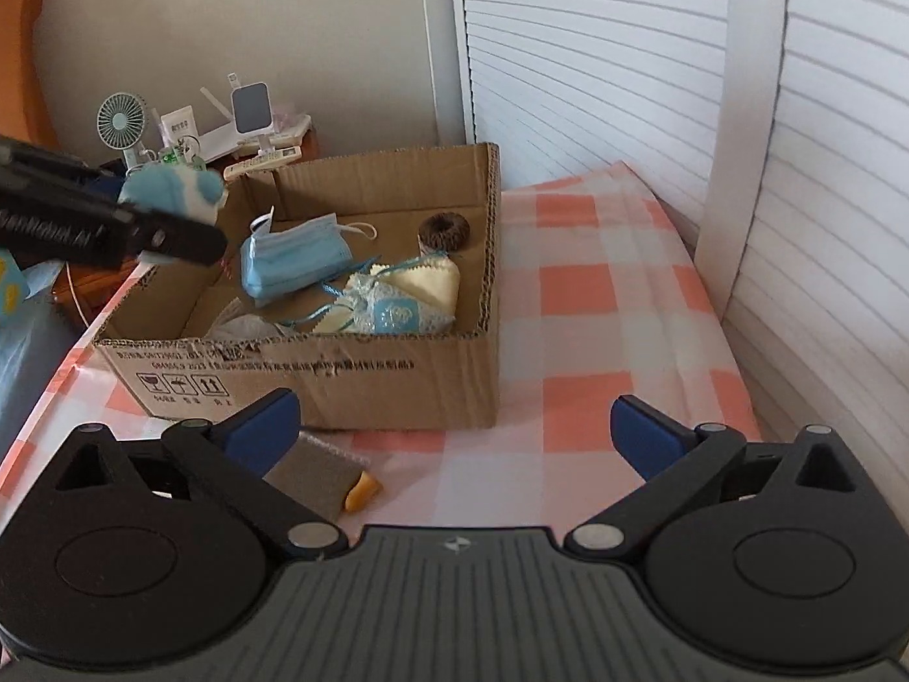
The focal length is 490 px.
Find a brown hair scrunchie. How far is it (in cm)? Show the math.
Pixel: (442, 233)
Opposite edges: (418, 232), (469, 232)
Size in pixels = 469 − 418 = 51 px
Physical size ≈ 4.0 cm
Depth = focal length × physical size ÷ size in pixels = 490 × 4.0 ÷ 51 = 38.4 cm
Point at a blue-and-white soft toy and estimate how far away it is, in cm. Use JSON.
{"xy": [187, 191], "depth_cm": 17.6}
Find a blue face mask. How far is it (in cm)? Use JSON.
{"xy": [287, 262], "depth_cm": 33.3}
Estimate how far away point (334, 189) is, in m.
0.437
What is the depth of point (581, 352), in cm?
29.9
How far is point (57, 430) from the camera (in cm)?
27.3
